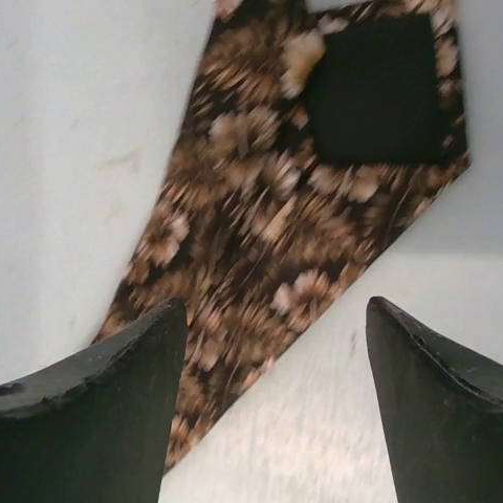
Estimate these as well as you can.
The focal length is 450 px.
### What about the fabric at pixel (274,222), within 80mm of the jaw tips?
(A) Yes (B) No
A

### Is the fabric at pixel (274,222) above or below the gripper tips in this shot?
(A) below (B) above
B

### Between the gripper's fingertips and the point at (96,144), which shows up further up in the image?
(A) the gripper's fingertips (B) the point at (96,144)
B

